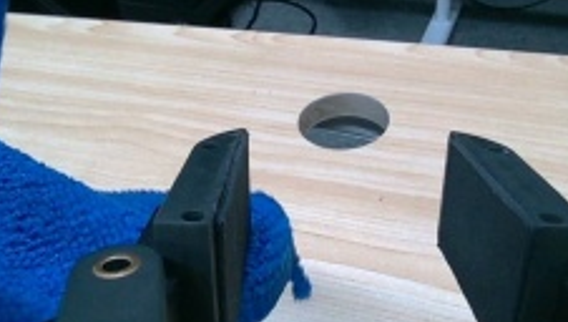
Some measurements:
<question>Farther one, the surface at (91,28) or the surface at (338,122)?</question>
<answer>The surface at (91,28).</answer>
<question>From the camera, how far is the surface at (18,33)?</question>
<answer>43.0 centimeters.</answer>
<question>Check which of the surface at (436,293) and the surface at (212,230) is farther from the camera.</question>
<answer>The surface at (436,293).</answer>
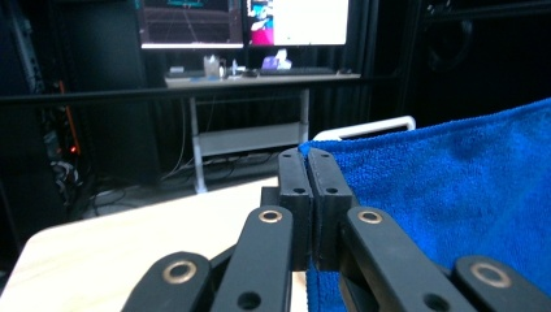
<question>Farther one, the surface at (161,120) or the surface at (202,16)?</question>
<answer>The surface at (161,120).</answer>
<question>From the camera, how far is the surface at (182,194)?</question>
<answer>179.0 centimeters.</answer>
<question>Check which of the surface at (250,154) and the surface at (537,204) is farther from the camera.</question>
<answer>The surface at (250,154).</answer>
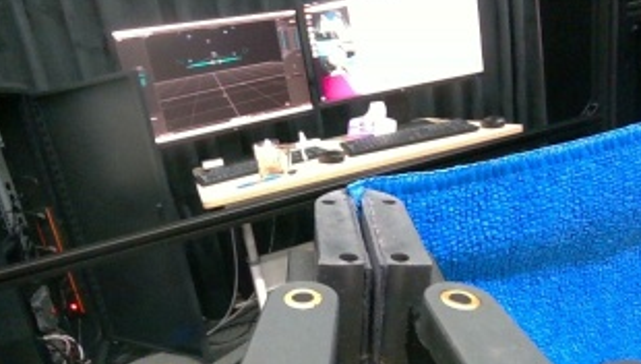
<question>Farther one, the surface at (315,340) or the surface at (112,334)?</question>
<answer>The surface at (112,334).</answer>
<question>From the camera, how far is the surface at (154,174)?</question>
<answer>136.7 centimeters.</answer>
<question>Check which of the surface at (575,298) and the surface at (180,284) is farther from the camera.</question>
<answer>The surface at (180,284).</answer>
